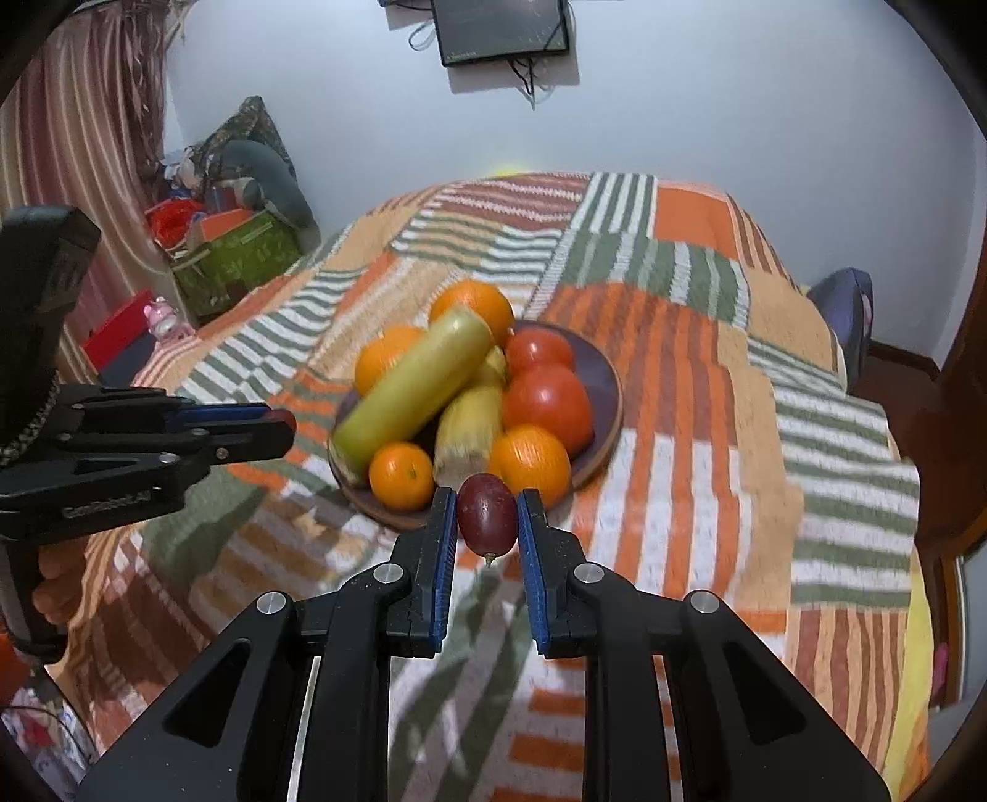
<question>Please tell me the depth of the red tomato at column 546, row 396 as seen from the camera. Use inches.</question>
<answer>Roughly 7.3 in from the viewpoint.</answer>
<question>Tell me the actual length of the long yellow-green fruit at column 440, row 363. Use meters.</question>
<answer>Best guess, 0.112 m.</answer>
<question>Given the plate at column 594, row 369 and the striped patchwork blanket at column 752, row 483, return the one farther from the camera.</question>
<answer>The plate is further away.</answer>
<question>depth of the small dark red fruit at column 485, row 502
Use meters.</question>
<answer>I'd estimate 0.112 m.</answer>
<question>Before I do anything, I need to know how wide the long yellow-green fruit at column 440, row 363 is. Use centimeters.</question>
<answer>I'd say 3.5 cm.</answer>
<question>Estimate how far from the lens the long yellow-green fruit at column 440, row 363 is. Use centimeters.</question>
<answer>I'd say 19.8 cm.</answer>
